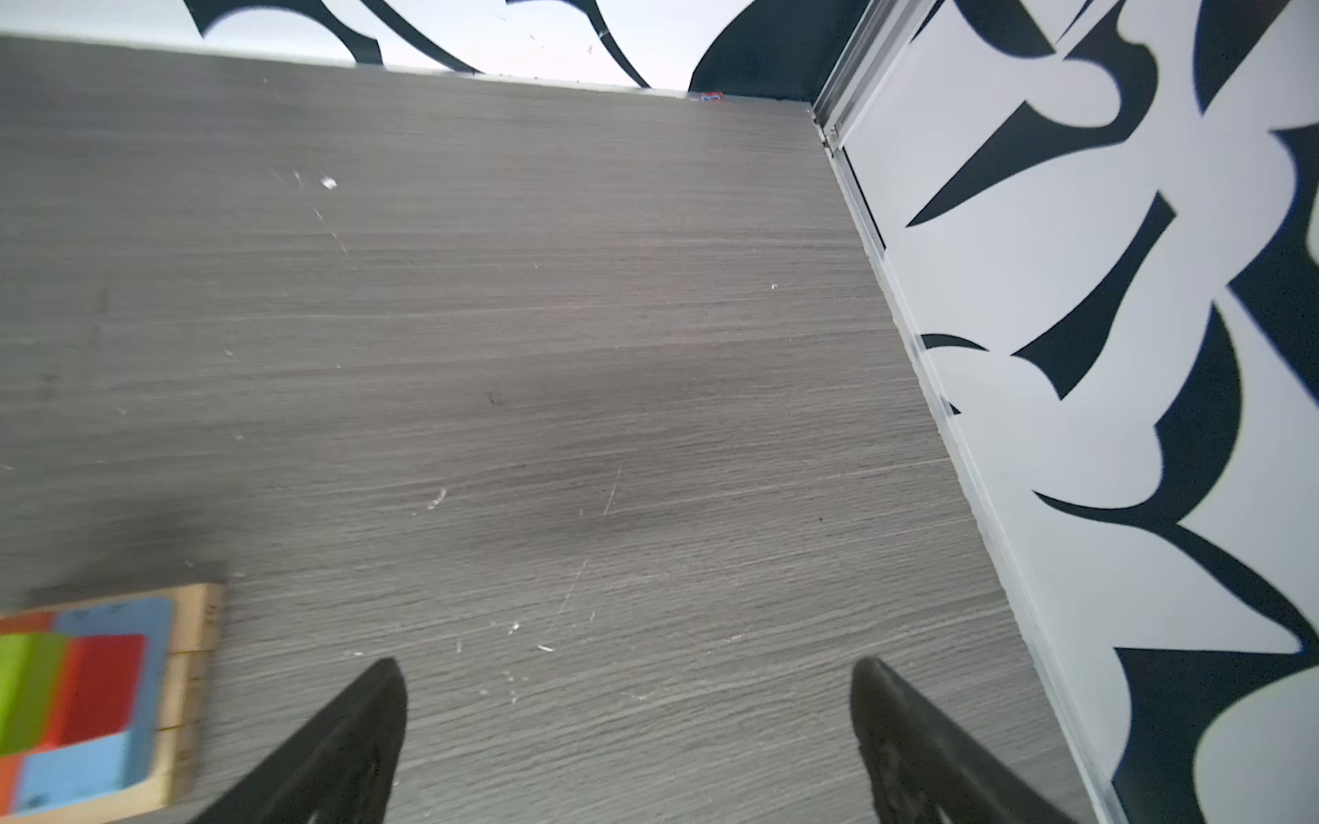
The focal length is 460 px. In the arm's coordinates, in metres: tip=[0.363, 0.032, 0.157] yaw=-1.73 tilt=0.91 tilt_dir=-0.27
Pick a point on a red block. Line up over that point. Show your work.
Red block: pixel (103, 662)
Spot straight below the gripper: (589, 656)
Error right in the image ≈ -0.178 m
Error up in the image ≈ 0.001 m
Image right, in the arm's axes = (cos(yaw), sin(yaw)) = (cos(-1.73), sin(-1.73)) = (-0.159, -0.987)
Image up, in the arm's axes = (-sin(yaw), cos(yaw)) = (0.987, -0.159)
Move = error right · image right + error up · image up = -0.178 · (-0.159, -0.987) + 0.001 · (0.987, -0.159) = (0.029, 0.176) m
Goal = tip + move = (0.363, 0.032) + (0.029, 0.176) = (0.392, 0.208) m
Length of the move = √(0.029² + 0.176²) = 0.178 m
Lined up before the move (within 0.02 m)? 0.178 ≥ 0.02, so no
